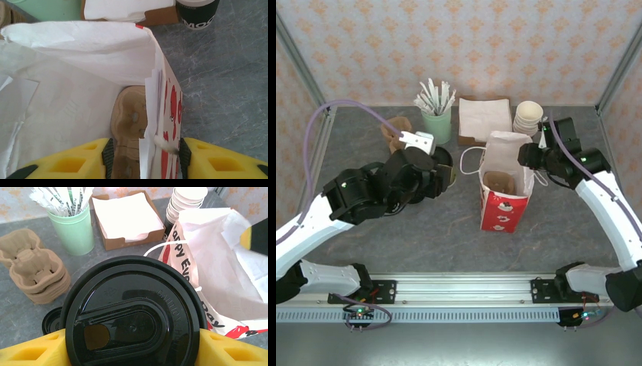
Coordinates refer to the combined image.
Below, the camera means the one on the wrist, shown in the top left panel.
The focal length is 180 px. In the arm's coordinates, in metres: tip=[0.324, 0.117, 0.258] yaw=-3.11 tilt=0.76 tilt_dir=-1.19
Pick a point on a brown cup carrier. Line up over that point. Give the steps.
Brown cup carrier: pixel (128, 117)
Spot straight below the gripper: (187, 130)
Error right in the picture ≈ -0.101 m
Error up in the picture ≈ 0.025 m
Picture right, in the arm's axes = (cos(yaw), sin(yaw)) = (cos(-3.11), sin(-3.11)) = (-1.000, -0.032)
Picture up, in the arm's axes = (-sin(yaw), cos(yaw)) = (0.032, -1.000)
Move = error right * picture right + error up * picture up = -0.101 * (-1.000, -0.032) + 0.025 * (0.032, -1.000) = (0.102, -0.022) m
Target = tip + move = (0.324, 0.117) + (0.102, -0.022) = (0.426, 0.095) m
Length of the move = sqrt(0.102^2 + (-0.022)^2) = 0.104 m
Lined up already (within 0.02 m)? 0.104 >= 0.02, so no
